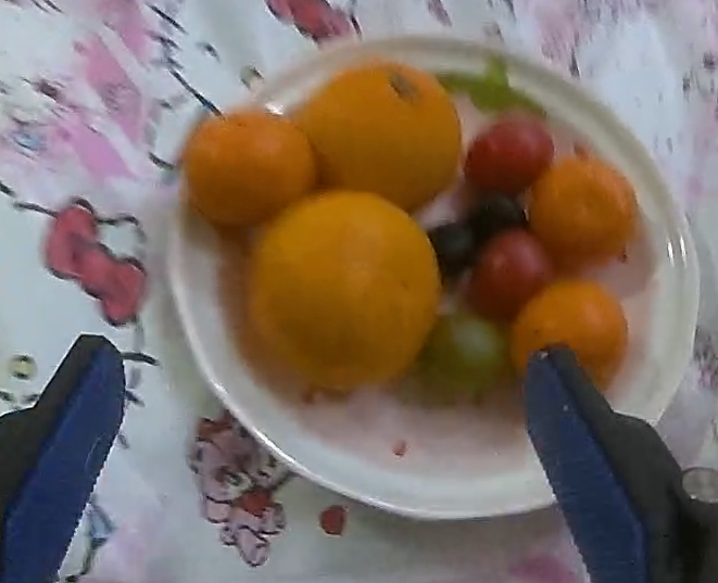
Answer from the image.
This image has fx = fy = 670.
[request] The white plate seen at (671, 241) and the spot at pixel (364, 288): distance (millimetres)?
[reply] 137 mm
[request] what depth is the white plate seen at (671, 241) at
Answer in millimetres.
[reply] 252 mm
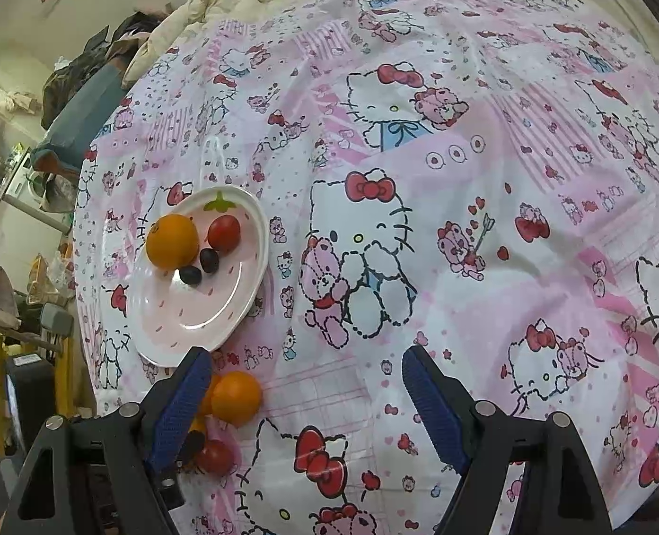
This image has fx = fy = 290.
[request] The pink Hello Kitty cloth seen at (460, 195) and the plate seen at (204, 308): distance (millimetres)?
[reply] 254 mm
[request] what depth is the spot at pixel (489, 433) at
Answer in millimetres.
[reply] 61 mm
